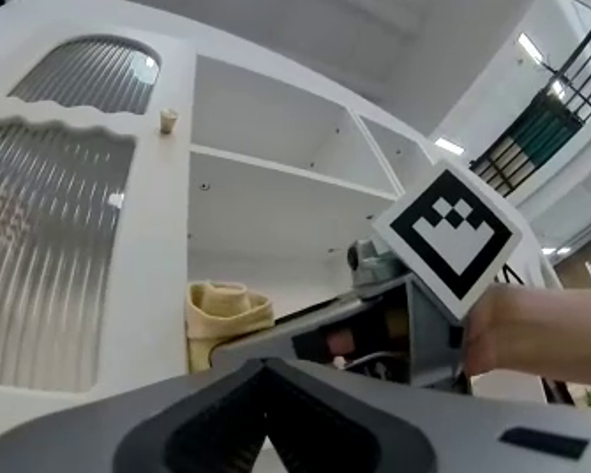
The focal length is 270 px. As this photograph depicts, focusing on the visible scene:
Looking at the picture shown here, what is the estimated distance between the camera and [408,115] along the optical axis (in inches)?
161.66

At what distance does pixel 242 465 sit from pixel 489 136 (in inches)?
201.97

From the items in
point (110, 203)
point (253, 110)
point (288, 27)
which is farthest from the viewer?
point (288, 27)

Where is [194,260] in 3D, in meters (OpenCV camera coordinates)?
(-0.189, 0.047, 0.479)

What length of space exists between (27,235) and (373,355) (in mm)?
258

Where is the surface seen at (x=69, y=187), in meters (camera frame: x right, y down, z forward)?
(-0.199, -0.042, 0.183)

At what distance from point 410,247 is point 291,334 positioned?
7.4 centimetres

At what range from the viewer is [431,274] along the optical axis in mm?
123

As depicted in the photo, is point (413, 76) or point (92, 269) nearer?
point (92, 269)

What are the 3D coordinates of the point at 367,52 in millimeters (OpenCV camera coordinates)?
(1152, -2734, 3462)

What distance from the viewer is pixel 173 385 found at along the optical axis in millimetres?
79

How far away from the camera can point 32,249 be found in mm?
145

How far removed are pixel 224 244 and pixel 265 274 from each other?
0.114 meters

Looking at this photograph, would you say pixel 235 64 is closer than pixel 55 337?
No

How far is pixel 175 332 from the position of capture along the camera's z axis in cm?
17.0

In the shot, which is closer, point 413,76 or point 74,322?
point 74,322

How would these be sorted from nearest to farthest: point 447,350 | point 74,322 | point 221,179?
1. point 447,350
2. point 74,322
3. point 221,179

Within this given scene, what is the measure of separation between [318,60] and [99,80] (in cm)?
397.4

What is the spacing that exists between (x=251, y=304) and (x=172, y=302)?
6.2cm

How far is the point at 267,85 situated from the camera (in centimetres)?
53.9

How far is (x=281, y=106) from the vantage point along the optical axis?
59.1 cm

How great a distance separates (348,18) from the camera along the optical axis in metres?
3.000

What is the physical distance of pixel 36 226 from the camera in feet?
0.504
